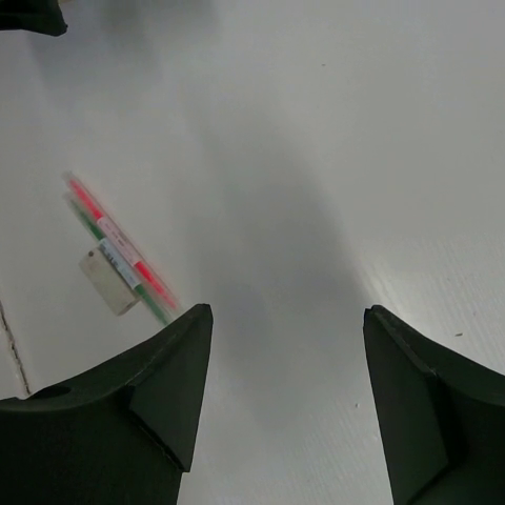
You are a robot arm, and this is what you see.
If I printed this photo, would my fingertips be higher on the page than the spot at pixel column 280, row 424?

Yes.

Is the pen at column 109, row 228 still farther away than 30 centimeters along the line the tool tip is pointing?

No.

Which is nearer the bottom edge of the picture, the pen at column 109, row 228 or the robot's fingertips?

The robot's fingertips are closer to the bottom edge than the pen at column 109, row 228.

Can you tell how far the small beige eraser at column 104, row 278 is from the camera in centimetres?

32.3 centimeters from the camera.

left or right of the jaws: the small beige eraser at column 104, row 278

For the small beige eraser at column 104, row 278, it's left.

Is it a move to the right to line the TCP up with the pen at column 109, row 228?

No.

